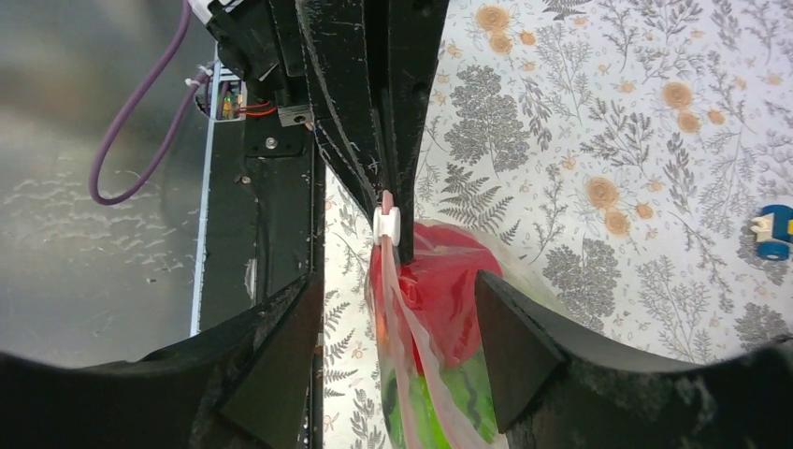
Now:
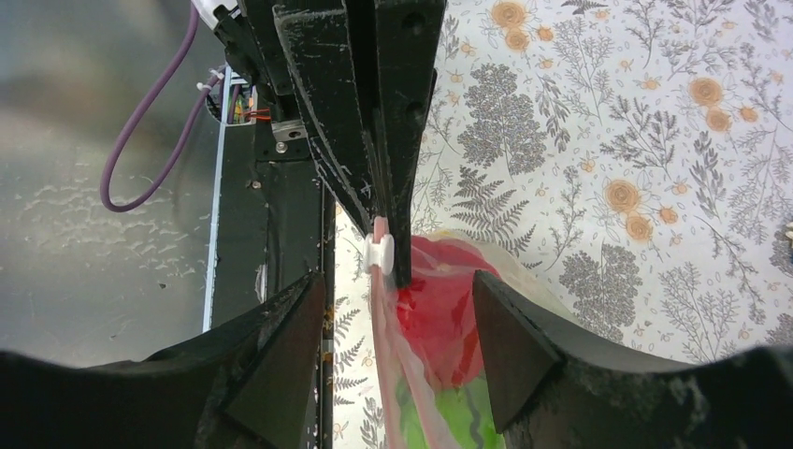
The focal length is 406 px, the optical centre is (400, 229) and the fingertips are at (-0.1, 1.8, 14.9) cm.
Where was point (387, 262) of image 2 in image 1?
[396, 233]
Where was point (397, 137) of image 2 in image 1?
[404, 116]
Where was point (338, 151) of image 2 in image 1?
[347, 127]
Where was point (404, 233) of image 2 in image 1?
[408, 209]
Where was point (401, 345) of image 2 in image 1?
[407, 317]
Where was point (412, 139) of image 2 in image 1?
[417, 118]
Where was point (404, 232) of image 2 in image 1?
[407, 208]
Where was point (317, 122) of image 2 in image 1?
[329, 98]
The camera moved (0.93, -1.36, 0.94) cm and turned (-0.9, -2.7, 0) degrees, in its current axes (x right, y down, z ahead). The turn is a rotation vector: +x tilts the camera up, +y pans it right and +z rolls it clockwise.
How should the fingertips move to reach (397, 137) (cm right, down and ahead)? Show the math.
In image 1: (404, 116)
Lens distortion: small
Corrected for the turn = (404, 116) rotated by (0.9, 2.7, 0) degrees = (423, 109)
Disparity in y = 109 - 137 = -28 px
Pixels from centre = 109 - 229 = -120 px
Depth = (focal length * move down - pixels from centre * move ahead) / disparity = (406 * (-1.36) - (-120) * 0.94) / (-28) = (-552.16 - (-112.8)) / (-28) = -439.36 / (-28) = 15.7 cm
Right of the camera = (x - centre x) * depth / focal length = (397 - 400) * 15.7 / 406 = -0.1 cm
Down from the camera = (y - centre y) * depth / focal length = (137 - 229) * 15.7 / 406 = -3.6 cm
Offset = (right, down, depth) - fingertips = (-0.1, -3.6, 15.7) - (-0.1, 1.8, 14.9) = (0.0, -5.4, 0.8) cm
Is that point where the fingertips would close? no
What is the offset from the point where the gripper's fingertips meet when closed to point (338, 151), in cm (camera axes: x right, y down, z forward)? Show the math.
In image 1: (347, 127)
Lens distortion: small
Corrected for the turn = (347, 127) rotated by (0.9, 2.7, 0) degrees = (366, 121)
Disparity in y = 121 - 151 = -30 px
Pixels from centre = 121 - 229 = -108 px
Depth = (focal length * move down - pixels from centre * move ahead) / disparity = (406 * (-1.36) - (-108) * 0.94) / (-30) = (-552.16 - (-101.52)) / (-30) = -450.64 / (-30) = 15.0 cm
Right of the camera = (x - centre x) * depth / focal length = (338 - 400) * 15.0 / 406 = -2.3 cm
Down from the camera = (y - centre y) * depth / focal length = (151 - 229) * 15.0 / 406 = -2.9 cm
Offset = (right, down, depth) - fingertips = (-2.3, -2.9, 15.0) - (-0.1, 1.8, 14.9) = (-2.2, -4.7, 0.1) cm
Is that point where the fingertips would close? no
